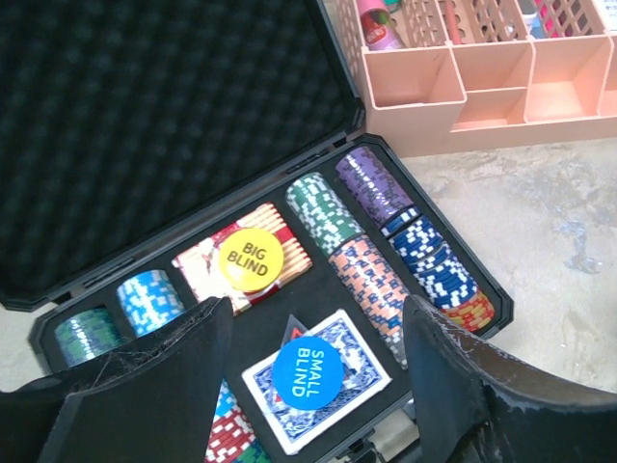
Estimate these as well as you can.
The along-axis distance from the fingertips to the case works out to 0.201 m.
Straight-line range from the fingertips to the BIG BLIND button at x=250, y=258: 0.177 m.
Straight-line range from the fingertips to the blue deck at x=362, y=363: 0.177 m.
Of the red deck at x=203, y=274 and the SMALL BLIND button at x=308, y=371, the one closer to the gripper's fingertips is the SMALL BLIND button.
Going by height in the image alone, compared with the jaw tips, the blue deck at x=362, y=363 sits lower.
